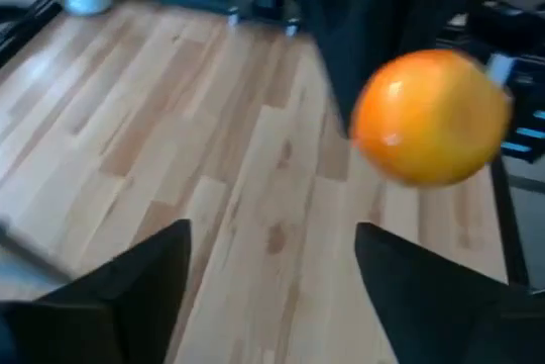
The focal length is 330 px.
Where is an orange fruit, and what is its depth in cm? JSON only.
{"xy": [431, 114], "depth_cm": 6.8}
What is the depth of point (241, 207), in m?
0.39
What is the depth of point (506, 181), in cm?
42.4
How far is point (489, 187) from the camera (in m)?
0.42
